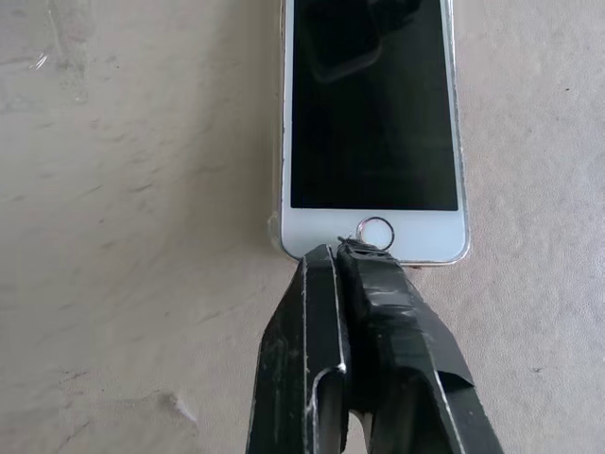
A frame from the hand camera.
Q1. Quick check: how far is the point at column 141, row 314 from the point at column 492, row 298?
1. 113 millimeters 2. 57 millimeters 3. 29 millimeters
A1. 1

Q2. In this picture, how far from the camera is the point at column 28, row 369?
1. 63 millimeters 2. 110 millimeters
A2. 2

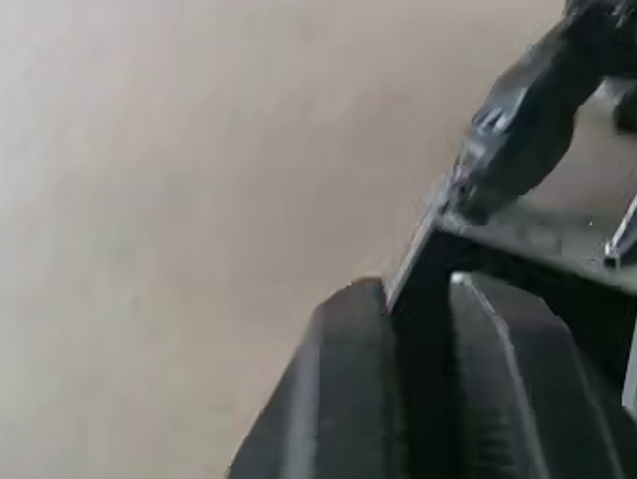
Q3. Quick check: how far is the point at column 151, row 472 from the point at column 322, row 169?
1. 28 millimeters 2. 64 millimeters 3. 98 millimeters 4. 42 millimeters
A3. 3

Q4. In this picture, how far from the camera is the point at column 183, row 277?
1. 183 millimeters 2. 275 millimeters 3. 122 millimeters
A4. 1

